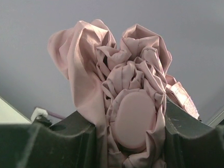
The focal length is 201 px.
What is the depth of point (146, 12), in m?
0.738
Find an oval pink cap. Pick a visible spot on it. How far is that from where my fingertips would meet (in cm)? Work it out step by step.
Where the fingertips would meet: pixel (131, 85), depth ~ 14.9 cm
Oval pink cap: pixel (133, 119), depth ~ 8.8 cm
Forward = object depth - fingertip depth = 8.8 - 14.9 = -6.1 cm
Right of the fingertips ~ 0.2 cm
Down from the fingertips ~ 0.7 cm
Distance = sqrt(forward**2 + right**2 + down**2) = sqrt((-6.1)**2 + 0.2**2 + 0.7**2) = 6.1 cm
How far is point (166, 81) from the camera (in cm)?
10.6
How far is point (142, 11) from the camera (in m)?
0.736
